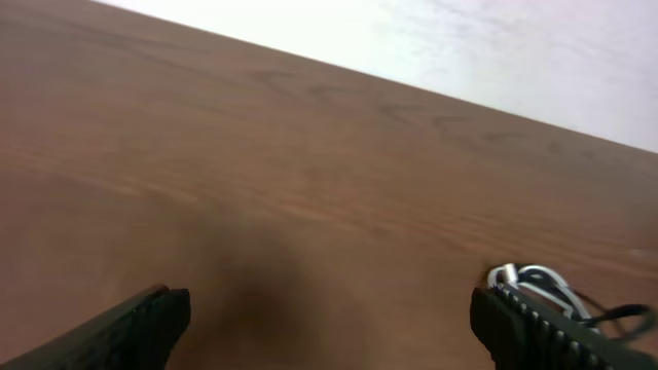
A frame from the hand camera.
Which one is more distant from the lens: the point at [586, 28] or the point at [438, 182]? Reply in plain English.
My answer is the point at [586, 28].
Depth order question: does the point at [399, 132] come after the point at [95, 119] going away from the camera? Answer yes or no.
Yes.
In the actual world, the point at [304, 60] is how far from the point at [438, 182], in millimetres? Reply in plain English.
The distance is about 304 millimetres.
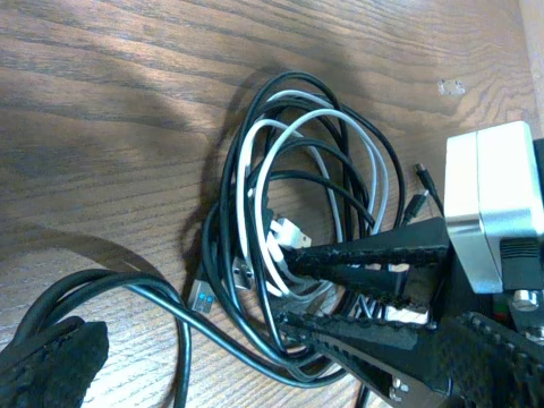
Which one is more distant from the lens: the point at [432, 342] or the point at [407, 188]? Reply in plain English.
My answer is the point at [407, 188].
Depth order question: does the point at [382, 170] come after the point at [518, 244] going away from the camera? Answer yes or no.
Yes.
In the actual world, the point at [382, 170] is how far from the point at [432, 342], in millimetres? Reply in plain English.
The distance is about 169 millimetres.
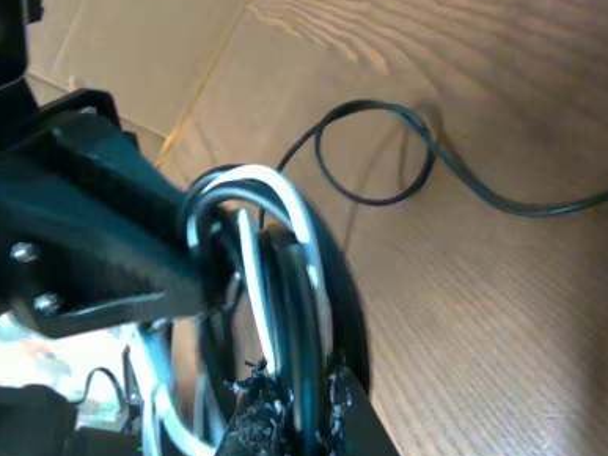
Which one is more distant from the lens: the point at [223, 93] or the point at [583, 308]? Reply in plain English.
My answer is the point at [223, 93].
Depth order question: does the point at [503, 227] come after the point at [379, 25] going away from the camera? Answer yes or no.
No.
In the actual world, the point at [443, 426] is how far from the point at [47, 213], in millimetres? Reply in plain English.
The distance is about 210 millimetres.
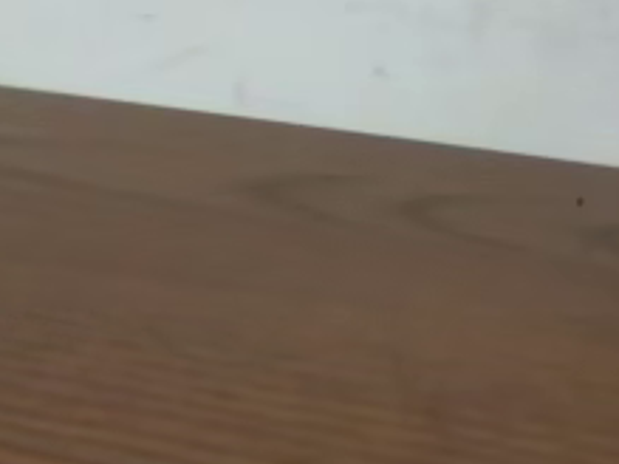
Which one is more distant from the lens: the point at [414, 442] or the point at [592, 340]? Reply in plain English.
My answer is the point at [592, 340].
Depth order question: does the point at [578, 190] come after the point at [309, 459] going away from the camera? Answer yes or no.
Yes.
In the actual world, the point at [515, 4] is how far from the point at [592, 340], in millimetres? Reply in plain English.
The distance is about 236 millimetres.
